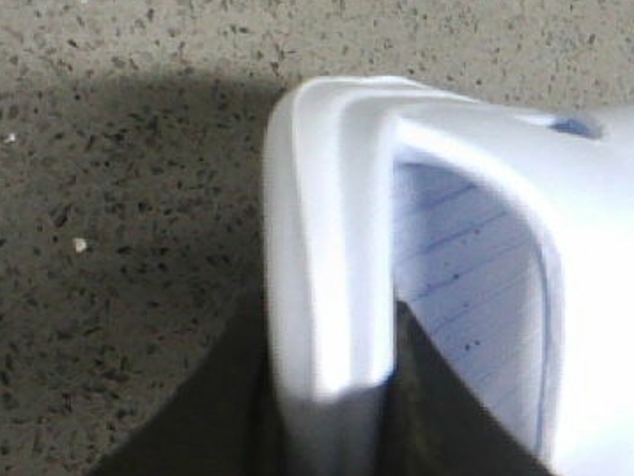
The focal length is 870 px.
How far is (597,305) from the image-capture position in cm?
15.5

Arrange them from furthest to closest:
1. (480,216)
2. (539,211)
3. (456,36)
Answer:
1. (456,36)
2. (480,216)
3. (539,211)

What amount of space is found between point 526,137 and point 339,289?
2.55 inches

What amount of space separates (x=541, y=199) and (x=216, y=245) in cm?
9.2

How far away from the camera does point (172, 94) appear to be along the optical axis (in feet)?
0.694

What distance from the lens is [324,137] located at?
0.129 meters

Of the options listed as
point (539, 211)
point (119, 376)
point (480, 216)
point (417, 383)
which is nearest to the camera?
point (417, 383)

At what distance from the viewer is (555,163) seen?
0.513ft

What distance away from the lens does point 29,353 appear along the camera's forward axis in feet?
0.604

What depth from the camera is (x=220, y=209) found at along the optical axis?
216 mm

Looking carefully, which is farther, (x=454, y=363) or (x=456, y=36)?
(x=456, y=36)

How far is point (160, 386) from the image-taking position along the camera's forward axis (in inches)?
7.92

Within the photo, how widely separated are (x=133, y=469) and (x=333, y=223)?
0.048 m

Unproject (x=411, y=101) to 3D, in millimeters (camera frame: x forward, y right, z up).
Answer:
(152, 17, 24)

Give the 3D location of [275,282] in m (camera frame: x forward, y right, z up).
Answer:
(0.112, -0.005, -0.006)

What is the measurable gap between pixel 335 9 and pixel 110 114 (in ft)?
0.262

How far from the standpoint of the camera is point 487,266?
0.569 ft

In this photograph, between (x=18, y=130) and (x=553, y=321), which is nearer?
(x=553, y=321)

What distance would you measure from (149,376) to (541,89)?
17.5 centimetres

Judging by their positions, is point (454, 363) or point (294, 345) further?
point (454, 363)

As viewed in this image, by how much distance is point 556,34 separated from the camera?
31.1 centimetres

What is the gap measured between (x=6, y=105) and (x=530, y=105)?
0.179 m

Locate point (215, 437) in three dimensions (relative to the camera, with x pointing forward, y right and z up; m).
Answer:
(0.083, -0.009, -0.018)
